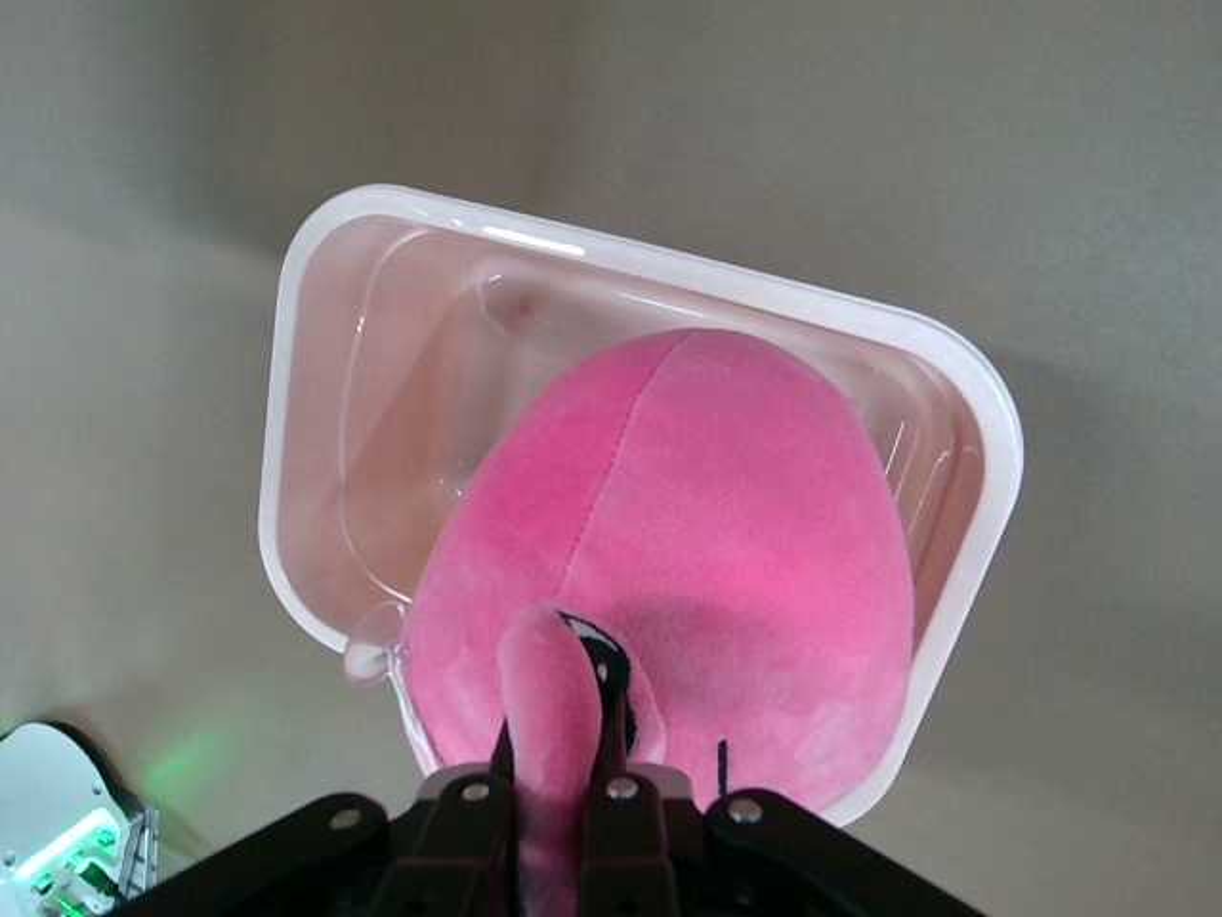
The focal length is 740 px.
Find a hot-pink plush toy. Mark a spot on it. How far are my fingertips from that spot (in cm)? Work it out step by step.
Where the fingertips would meet: at (567, 730), depth ≈ 16.4 cm
Hot-pink plush toy: at (684, 497), depth ≈ 18.8 cm
Forward = object depth − fingertip depth = 18.8 − 16.4 = 2.4 cm
Right of the fingertips ≈ 2.8 cm
Down from the fingertips ≈ -5.1 cm
Distance = √(forward² + right² + down²) = √(2.4² + 2.8² + (-5.1)²) = 6.3 cm
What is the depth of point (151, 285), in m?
0.558
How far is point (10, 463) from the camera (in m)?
0.660
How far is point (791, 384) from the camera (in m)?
0.216
